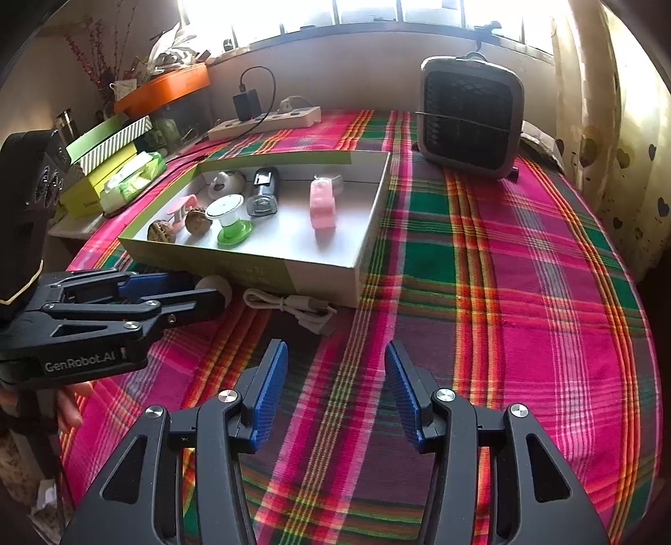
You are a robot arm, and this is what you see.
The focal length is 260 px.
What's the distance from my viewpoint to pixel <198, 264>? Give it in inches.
6.7 inches
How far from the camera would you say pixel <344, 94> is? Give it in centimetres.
47.9 centimetres
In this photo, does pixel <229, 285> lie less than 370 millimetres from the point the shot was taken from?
Yes
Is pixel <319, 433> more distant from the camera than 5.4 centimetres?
Yes
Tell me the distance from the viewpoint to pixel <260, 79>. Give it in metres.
0.485 metres
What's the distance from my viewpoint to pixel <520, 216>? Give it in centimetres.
19.4 centimetres
